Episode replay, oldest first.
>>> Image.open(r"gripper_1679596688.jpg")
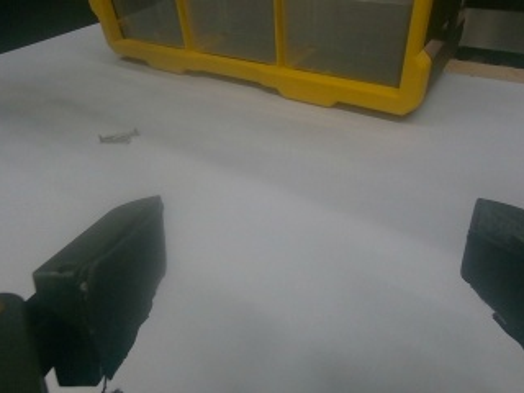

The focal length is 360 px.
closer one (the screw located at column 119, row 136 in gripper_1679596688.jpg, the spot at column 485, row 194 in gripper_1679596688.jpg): the spot at column 485, row 194 in gripper_1679596688.jpg
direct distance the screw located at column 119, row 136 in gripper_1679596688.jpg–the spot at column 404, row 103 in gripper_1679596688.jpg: 10in
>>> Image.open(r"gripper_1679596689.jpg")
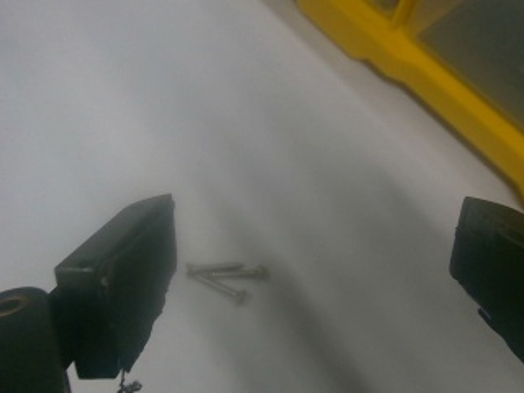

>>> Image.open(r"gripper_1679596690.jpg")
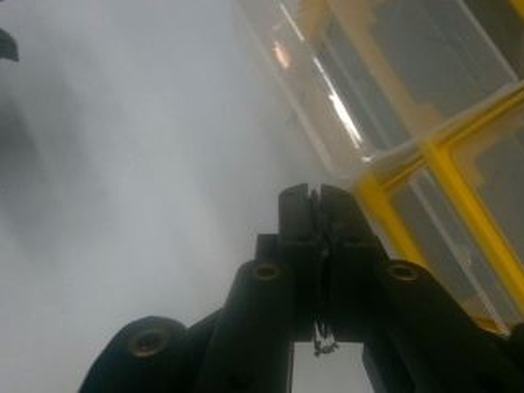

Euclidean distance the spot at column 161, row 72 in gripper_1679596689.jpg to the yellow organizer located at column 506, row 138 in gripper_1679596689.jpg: 7in
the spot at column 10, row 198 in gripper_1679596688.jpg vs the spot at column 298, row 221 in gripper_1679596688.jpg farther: the spot at column 10, row 198 in gripper_1679596688.jpg
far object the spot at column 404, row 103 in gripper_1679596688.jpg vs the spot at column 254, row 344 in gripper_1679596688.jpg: the spot at column 404, row 103 in gripper_1679596688.jpg
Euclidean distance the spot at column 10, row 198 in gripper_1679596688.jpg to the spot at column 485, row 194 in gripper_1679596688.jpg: 13in
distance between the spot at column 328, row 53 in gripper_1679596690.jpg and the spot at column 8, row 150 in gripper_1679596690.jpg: 11in
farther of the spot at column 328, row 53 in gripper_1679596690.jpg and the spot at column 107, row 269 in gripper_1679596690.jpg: the spot at column 107, row 269 in gripper_1679596690.jpg
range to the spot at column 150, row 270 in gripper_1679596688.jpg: 3in
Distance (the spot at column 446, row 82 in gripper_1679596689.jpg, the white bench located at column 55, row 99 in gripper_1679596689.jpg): 8in
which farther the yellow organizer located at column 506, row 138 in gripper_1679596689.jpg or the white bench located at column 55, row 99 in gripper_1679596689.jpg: the white bench
